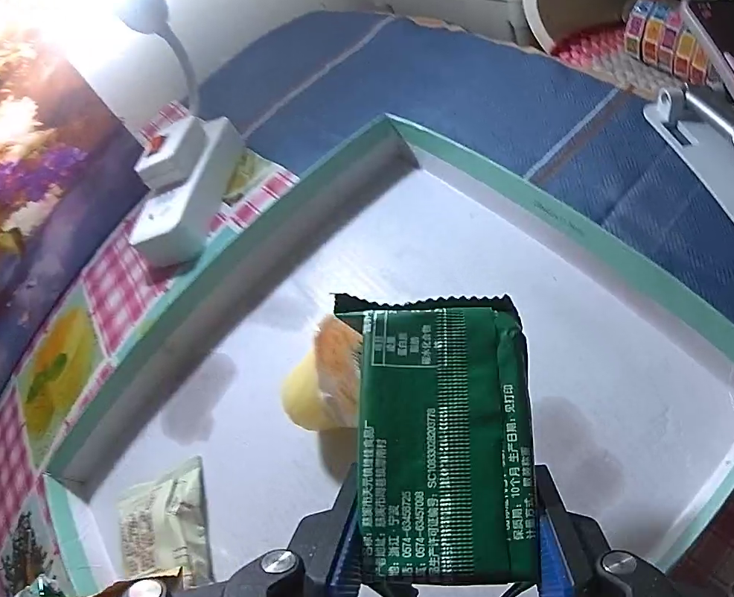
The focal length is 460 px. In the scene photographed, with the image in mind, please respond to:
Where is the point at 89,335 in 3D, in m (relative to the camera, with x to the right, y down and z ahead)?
(-0.210, 0.020, 0.297)

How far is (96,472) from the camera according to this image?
0.23 meters

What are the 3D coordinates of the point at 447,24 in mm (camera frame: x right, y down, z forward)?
(58, -234, 334)

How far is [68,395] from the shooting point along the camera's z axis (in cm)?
27.8

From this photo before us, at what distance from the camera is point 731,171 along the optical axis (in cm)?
17.3

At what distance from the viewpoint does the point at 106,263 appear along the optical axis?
1.097ft

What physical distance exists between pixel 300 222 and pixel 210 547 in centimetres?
16.8

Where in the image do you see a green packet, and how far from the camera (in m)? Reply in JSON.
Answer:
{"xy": [447, 440], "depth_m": 0.091}

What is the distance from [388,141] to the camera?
0.24 metres

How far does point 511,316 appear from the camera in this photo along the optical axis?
10.2 centimetres

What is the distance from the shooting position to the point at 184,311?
0.23 meters

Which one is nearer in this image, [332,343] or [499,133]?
[332,343]

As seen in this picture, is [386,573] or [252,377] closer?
[386,573]

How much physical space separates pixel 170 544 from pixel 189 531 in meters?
0.01

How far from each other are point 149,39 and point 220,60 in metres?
0.09

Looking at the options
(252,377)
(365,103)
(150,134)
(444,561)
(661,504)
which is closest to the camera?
(444,561)

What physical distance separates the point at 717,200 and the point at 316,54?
344 mm

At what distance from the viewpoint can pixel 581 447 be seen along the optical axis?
14.5cm
